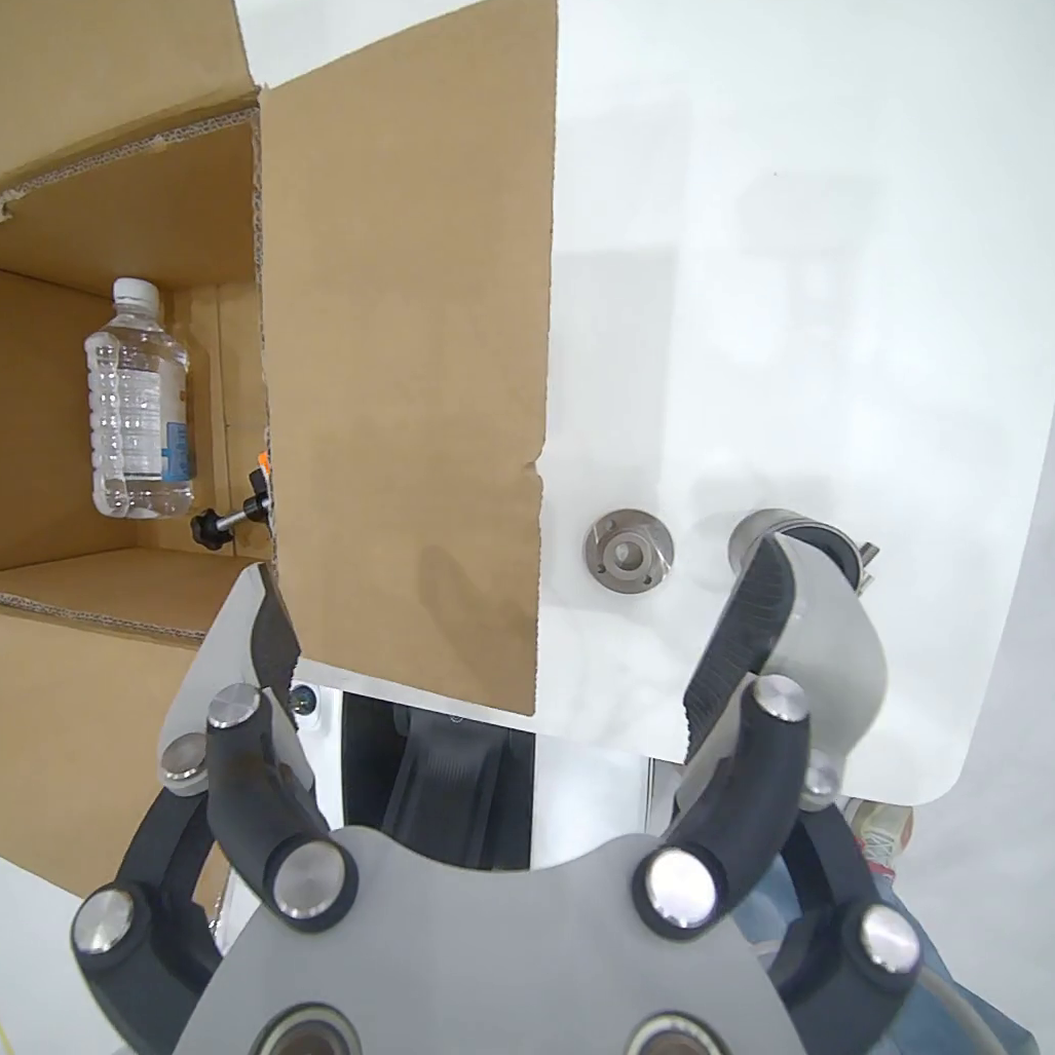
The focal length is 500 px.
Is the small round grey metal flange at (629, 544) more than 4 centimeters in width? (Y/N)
Y
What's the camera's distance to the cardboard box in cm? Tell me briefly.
Depth: 18.4 centimeters.
